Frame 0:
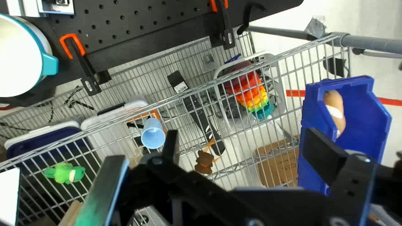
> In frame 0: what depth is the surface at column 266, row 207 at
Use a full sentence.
Measured from the camera, the surface at column 266, row 207 is 8.5 cm away.
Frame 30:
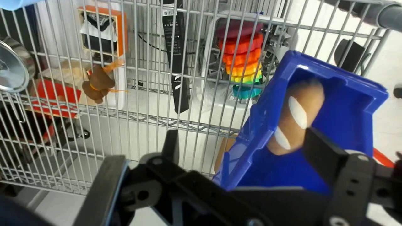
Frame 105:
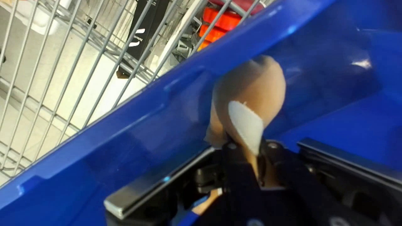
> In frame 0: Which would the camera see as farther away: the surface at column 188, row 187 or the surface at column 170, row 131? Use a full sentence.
Of the surface at column 188, row 187 and the surface at column 170, row 131, the one with the larger depth is the surface at column 170, row 131.
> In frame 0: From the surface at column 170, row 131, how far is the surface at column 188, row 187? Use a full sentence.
Between the surface at column 170, row 131 and the surface at column 188, row 187, the distance is 6.7 cm.
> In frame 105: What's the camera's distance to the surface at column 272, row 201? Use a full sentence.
The surface at column 272, row 201 appears at a camera distance of 8.8 cm.
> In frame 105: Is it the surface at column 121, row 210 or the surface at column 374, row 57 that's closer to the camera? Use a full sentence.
Of the two, the surface at column 121, row 210 and the surface at column 374, row 57, the one nearest the camera is the surface at column 121, row 210.
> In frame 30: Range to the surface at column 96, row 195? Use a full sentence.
The distance between the lens and the surface at column 96, row 195 is 9.1 cm.
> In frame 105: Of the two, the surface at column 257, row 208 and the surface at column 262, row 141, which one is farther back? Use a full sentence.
Between the surface at column 257, row 208 and the surface at column 262, row 141, the greater distance from the camera belongs to the surface at column 262, row 141.
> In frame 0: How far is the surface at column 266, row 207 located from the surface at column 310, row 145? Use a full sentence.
Between the surface at column 266, row 207 and the surface at column 310, row 145, the distance is 8.5 cm.
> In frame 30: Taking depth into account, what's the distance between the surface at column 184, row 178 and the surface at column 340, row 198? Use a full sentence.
Between the surface at column 184, row 178 and the surface at column 340, row 198, the distance is 5.7 cm.
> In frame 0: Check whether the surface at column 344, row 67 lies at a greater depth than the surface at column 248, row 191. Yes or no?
Yes.
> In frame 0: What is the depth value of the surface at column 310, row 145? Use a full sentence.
The camera sees the surface at column 310, row 145 at a depth of 15.3 cm.
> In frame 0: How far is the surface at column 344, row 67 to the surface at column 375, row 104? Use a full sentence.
The segment joining the surface at column 344, row 67 and the surface at column 375, row 104 has a length of 11.8 cm.
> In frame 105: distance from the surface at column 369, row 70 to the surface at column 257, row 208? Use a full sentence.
From the surface at column 369, row 70 to the surface at column 257, row 208 it is 17.1 cm.
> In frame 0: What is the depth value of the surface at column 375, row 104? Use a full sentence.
The camera is separated from the surface at column 375, row 104 by 52.7 cm.
